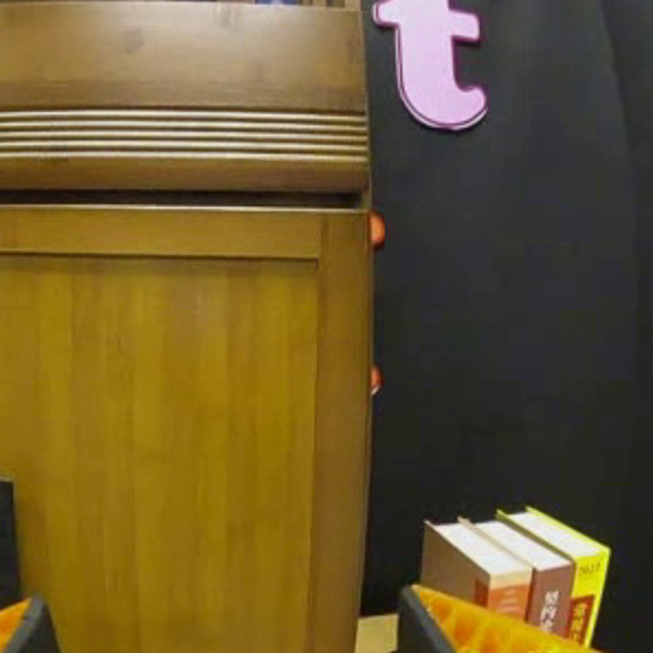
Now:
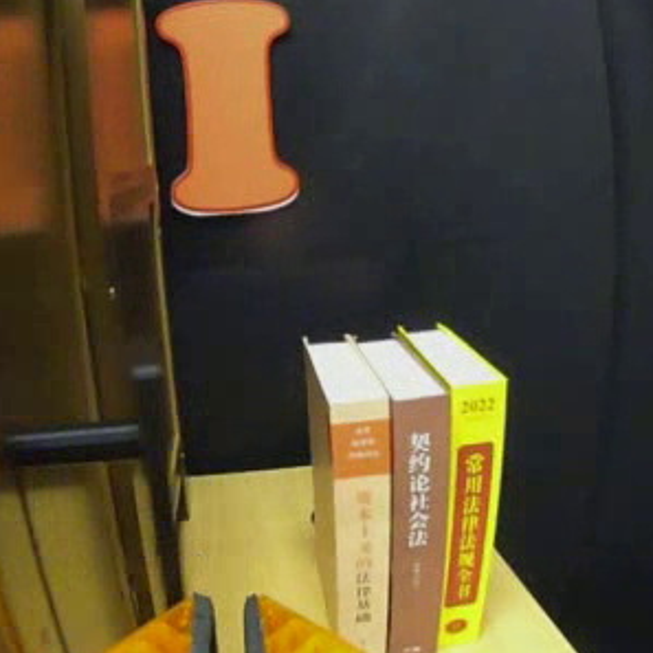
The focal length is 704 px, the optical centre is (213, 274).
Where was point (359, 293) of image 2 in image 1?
[422, 479]
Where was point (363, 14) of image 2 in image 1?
[444, 226]
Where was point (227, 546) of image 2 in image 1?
out of view
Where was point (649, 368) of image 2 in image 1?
out of view
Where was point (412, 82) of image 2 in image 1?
[480, 289]
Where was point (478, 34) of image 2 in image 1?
[537, 246]
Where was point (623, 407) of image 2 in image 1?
[632, 569]
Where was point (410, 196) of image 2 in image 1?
[469, 391]
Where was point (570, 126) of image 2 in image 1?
[605, 328]
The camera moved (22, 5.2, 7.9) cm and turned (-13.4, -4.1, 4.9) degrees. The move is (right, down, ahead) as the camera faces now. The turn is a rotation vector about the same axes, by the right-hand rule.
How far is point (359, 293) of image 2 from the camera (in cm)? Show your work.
Match in image 1: (422, 479)
Lens distortion: too large to triangulate
Estimated depth ~ 103.5 cm
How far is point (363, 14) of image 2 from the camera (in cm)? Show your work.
Match in image 1: (444, 226)
Lens distortion: too large to triangulate
Estimated depth ~ 95.7 cm
